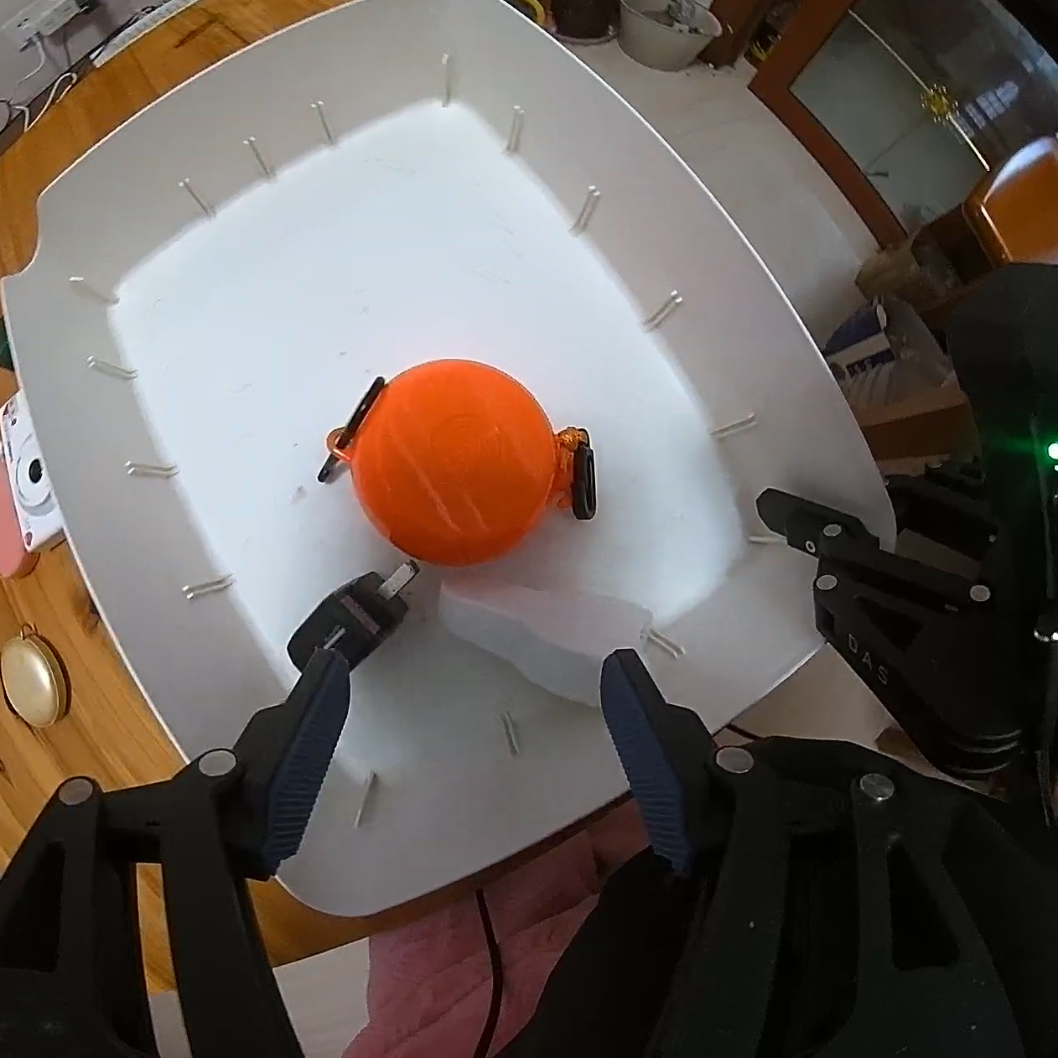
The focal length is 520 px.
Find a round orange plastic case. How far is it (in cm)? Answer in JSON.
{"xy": [457, 462], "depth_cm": 17.5}
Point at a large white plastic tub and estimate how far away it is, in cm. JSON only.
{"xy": [396, 246], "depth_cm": 21.6}
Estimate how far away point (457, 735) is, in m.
0.219
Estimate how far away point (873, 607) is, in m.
0.115
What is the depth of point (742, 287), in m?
0.149
